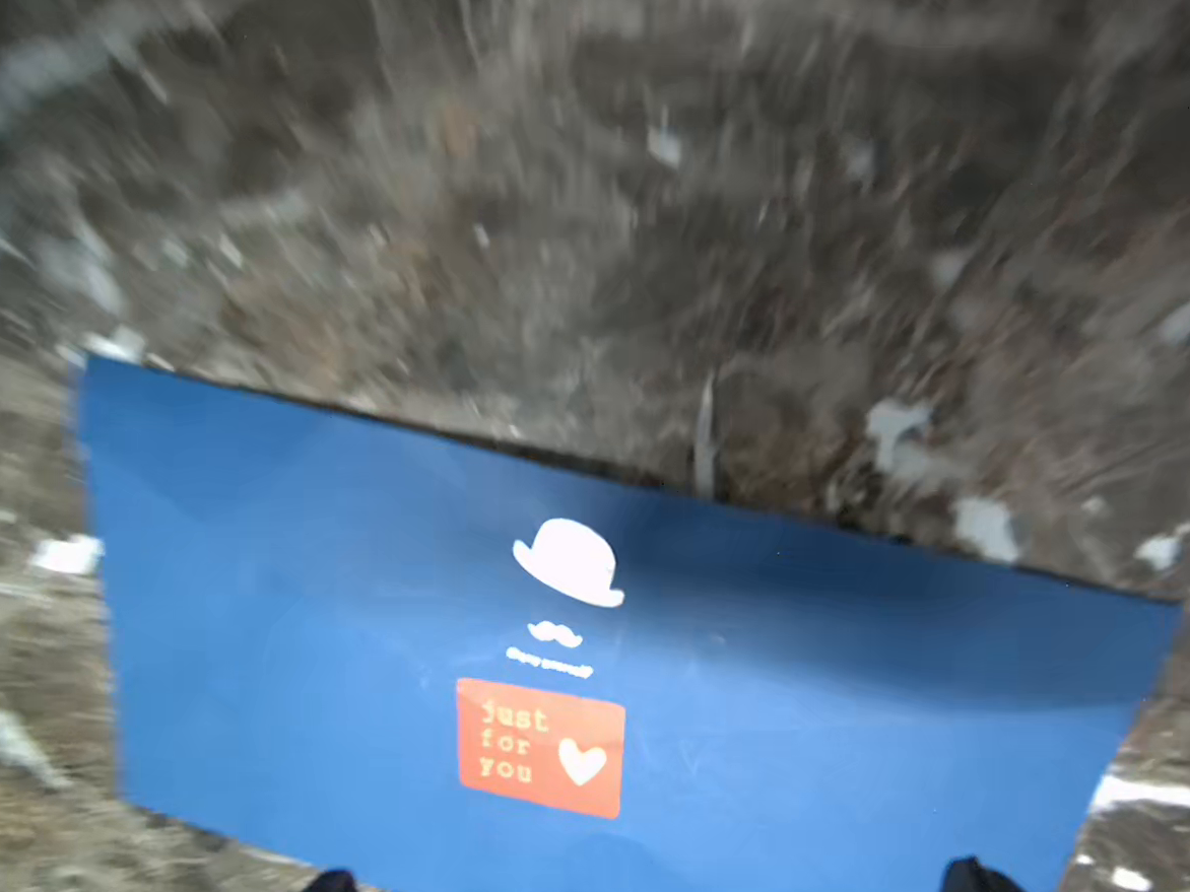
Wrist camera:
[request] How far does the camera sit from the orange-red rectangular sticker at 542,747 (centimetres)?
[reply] roughly 15.1 cm
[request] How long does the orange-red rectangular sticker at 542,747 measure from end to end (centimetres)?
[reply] roughly 3.7 cm
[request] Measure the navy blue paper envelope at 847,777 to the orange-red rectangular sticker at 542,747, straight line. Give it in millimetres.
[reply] roughly 65 mm
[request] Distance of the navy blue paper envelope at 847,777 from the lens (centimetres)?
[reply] roughly 14.1 cm
